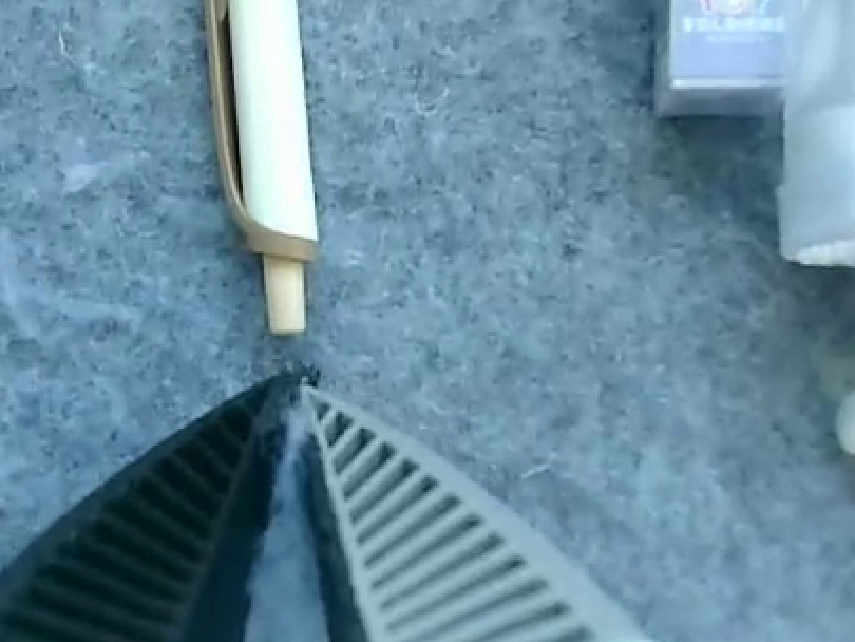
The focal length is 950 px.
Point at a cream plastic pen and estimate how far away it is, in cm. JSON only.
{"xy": [260, 68], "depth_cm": 14.4}
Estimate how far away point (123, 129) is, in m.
0.155
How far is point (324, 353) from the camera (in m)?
0.146
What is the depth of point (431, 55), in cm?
15.0
